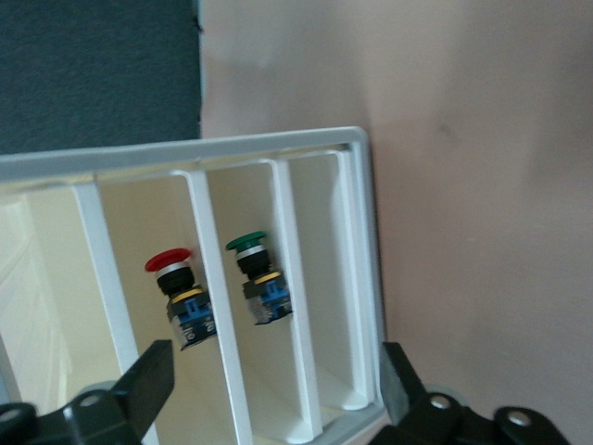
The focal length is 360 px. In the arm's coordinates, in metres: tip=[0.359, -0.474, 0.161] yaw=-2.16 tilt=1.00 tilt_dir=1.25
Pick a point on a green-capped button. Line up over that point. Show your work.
Green-capped button: pixel (255, 283)
Spot straight below the gripper: (479, 270)
Error right in the picture ≈ -0.128 m
Error up in the picture ≈ -0.028 m
Picture right, in the arm's axes = (cos(yaw), sin(yaw)) = (cos(-2.16), sin(-2.16)) = (-0.556, -0.831)
Picture up, in the arm's axes = (-sin(yaw), cos(yaw)) = (0.831, -0.556)
Move = error right * picture right + error up * picture up = -0.128 * (-0.556, -0.831) + (-0.028) * (0.831, -0.556) = (0.048, 0.122) m
New position = tip + move = (0.359, -0.474) + (0.048, 0.122) = (0.407, -0.352) m
Distance to move = sqrt(0.048^2 + 0.122^2) = 0.131 m
Already lined up (within 0.02 m)? 0.131 >= 0.02, so no
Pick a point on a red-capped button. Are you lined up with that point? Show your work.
Red-capped button: pixel (177, 297)
Spot straight below the gripper: (479, 270)
Error right in the picture ≈ -0.150 m
Error up in the picture ≈ -0.032 m
Picture right, in the arm's axes = (cos(yaw), sin(yaw)) = (cos(-2.16), sin(-2.16)) = (-0.556, -0.831)
Picture up, in the arm's axes = (-sin(yaw), cos(yaw)) = (0.831, -0.556)
Move = error right * picture right + error up * picture up = -0.150 * (-0.556, -0.831) + (-0.032) * (0.831, -0.556) = (0.057, 0.142) m
New position = tip + move = (0.359, -0.474) + (0.057, 0.142) = (0.416, -0.332) m
Distance to move = sqrt(0.057^2 + 0.142^2) = 0.153 m
Lined up (within 0.02 m)? 0.153 >= 0.02, so no
